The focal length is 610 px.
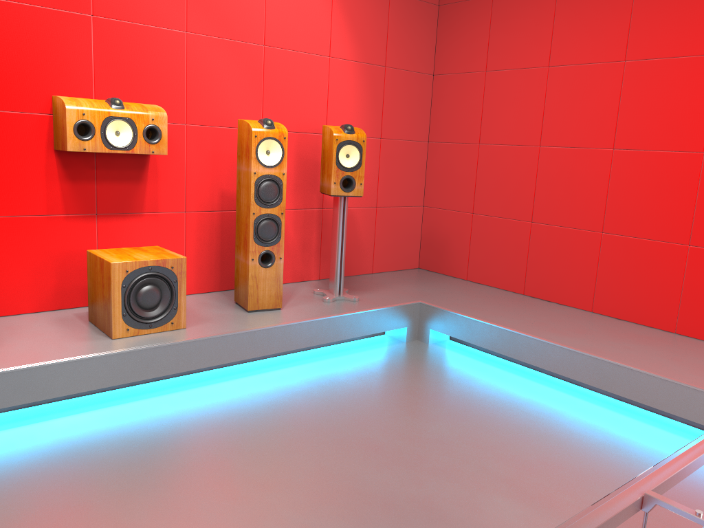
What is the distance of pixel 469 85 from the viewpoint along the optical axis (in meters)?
4.38

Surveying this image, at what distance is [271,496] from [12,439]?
1071 mm

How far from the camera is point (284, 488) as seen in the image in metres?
2.11

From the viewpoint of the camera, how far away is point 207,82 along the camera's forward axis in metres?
3.50

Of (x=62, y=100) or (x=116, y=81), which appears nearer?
(x=62, y=100)

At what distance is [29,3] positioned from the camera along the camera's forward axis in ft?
9.42

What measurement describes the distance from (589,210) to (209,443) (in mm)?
2646

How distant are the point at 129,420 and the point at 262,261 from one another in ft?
3.87

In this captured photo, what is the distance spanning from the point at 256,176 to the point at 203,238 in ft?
2.16

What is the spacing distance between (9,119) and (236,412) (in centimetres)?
176

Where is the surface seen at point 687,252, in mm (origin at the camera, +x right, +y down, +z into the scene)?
(1838, -62, 3336)

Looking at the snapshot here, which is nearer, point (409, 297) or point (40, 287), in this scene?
point (40, 287)

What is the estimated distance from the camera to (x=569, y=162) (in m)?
3.83

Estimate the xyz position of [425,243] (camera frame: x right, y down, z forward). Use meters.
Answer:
(0.58, -0.16, 4.84)

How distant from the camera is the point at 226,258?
378 centimetres

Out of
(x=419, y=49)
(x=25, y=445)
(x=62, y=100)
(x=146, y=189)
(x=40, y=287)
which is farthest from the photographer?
(x=419, y=49)

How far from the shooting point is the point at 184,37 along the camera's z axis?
133 inches

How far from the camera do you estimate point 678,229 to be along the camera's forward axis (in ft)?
11.0

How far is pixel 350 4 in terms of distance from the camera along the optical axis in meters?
4.04

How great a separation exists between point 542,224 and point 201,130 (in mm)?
2243

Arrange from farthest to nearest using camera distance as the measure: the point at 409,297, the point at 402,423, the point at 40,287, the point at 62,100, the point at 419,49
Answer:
the point at 419,49 > the point at 409,297 > the point at 40,287 > the point at 62,100 > the point at 402,423

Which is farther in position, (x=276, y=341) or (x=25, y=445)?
(x=276, y=341)

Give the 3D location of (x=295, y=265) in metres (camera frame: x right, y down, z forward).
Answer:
(-0.38, 0.01, 4.13)
